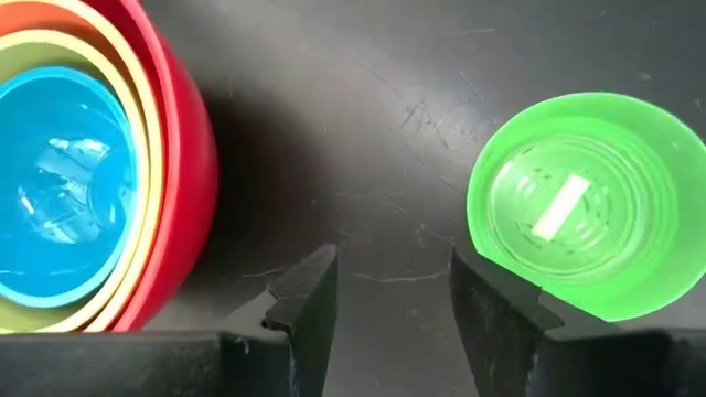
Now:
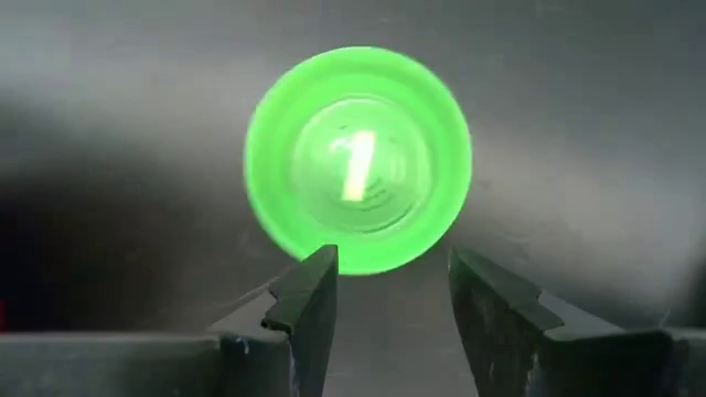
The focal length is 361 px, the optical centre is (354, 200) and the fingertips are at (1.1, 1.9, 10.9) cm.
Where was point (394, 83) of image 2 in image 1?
[625, 131]
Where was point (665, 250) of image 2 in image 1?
out of view
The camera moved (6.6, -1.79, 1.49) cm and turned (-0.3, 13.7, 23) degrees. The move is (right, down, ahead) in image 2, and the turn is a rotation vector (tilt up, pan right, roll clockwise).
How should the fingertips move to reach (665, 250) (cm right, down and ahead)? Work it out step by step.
Same point in image 1: out of view, so can't triangulate
Depth ≈ 21.0 cm
Right of the camera ≈ 18.4 cm
Down from the camera ≈ 3.0 cm
From the fingertips = (right, down, depth) − fingertips = (18.4, 3.0, 21.0) − (1.1, 1.9, 10.9) = (17.3, 1.1, 10.1) cm
Would closing now pinch that exact spot? no
